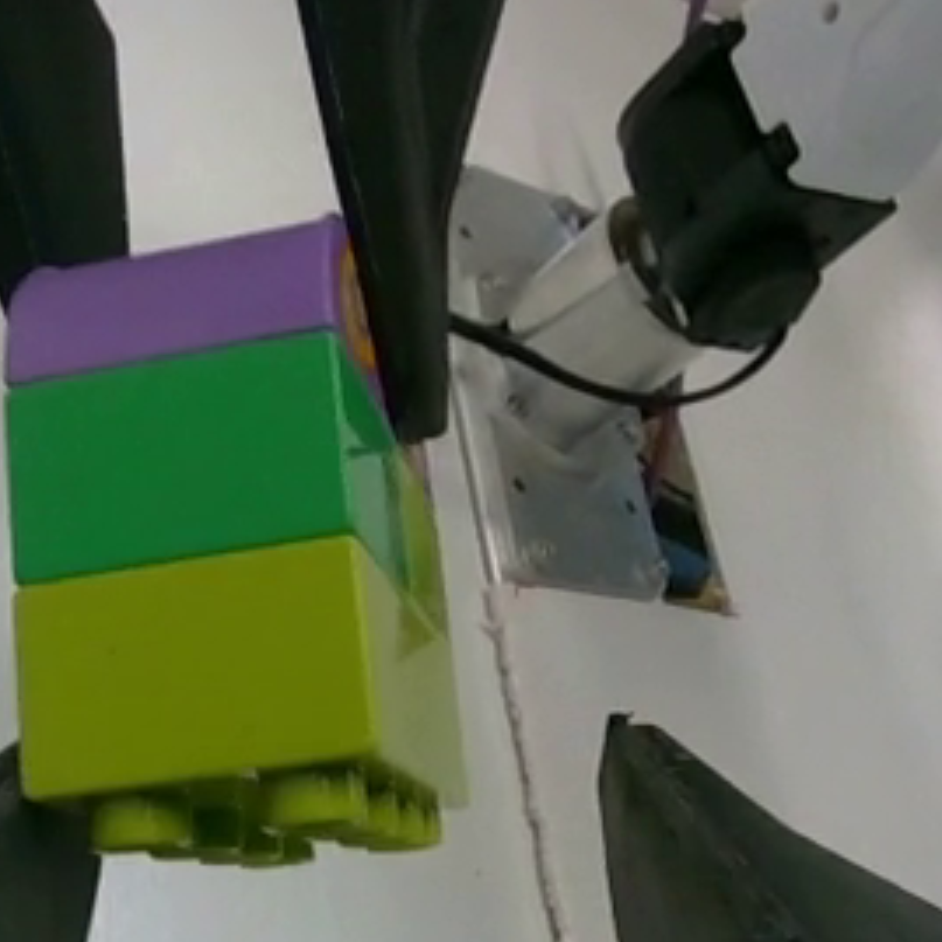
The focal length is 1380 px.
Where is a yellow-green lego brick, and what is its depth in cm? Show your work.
Pixel: (243, 663)
Edge pixels: (239, 551), (239, 775)
Span in the image = 775 - 551 = 224 px
Physical span ≈ 1.9 cm
Distance = focal length · physical span / span in the image = 1380 · 1.9 / 224 = 11.7 cm
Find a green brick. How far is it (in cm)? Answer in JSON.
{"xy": [236, 446], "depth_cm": 12.3}
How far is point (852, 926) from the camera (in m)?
0.09
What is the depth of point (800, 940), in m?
0.09
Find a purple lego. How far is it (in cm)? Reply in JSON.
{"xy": [274, 285], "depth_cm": 12.8}
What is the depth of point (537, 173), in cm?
62.7
